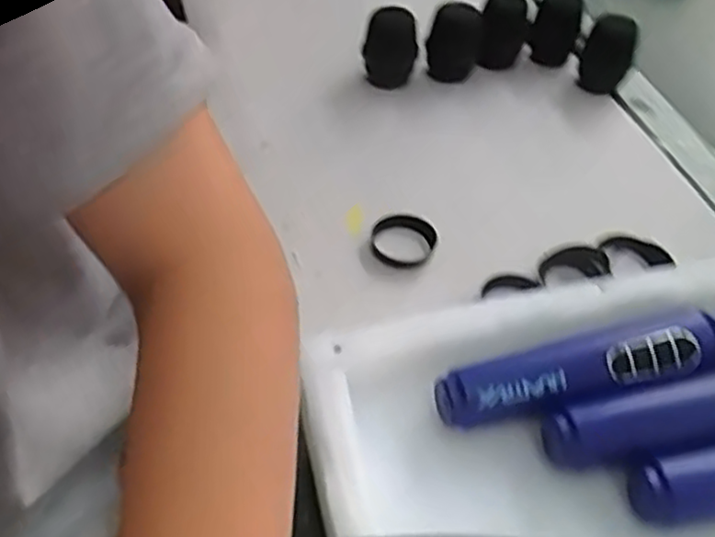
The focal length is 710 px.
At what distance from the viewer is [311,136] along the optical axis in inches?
25.13

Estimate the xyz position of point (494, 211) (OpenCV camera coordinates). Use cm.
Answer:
(11.2, -4.7, 57.7)

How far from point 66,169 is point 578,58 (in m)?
0.534

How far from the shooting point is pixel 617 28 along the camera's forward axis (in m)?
0.647

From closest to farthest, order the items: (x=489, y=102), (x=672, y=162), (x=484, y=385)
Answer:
1. (x=484, y=385)
2. (x=672, y=162)
3. (x=489, y=102)

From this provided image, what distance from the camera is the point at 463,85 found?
2.068ft

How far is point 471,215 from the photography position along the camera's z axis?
57.7 cm

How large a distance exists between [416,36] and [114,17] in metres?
0.429

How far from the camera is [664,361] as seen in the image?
0.361 metres

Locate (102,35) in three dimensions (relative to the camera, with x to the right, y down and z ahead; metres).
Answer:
(-0.090, -0.082, 0.252)

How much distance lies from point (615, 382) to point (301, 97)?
0.404m

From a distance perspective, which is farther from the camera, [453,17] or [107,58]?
[453,17]

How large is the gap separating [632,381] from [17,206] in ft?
1.006

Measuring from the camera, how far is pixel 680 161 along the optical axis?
1.850ft

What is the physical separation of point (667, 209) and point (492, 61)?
0.223 meters

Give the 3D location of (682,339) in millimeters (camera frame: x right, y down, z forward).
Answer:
(165, 36, 358)

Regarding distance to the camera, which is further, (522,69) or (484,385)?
(522,69)

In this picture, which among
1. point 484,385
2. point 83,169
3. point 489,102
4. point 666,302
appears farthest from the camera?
point 489,102

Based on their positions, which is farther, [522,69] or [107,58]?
[522,69]

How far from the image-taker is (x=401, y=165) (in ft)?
1.993

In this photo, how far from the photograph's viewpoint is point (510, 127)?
62.0 cm

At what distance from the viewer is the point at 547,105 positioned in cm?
63.4

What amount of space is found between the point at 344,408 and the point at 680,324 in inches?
7.12
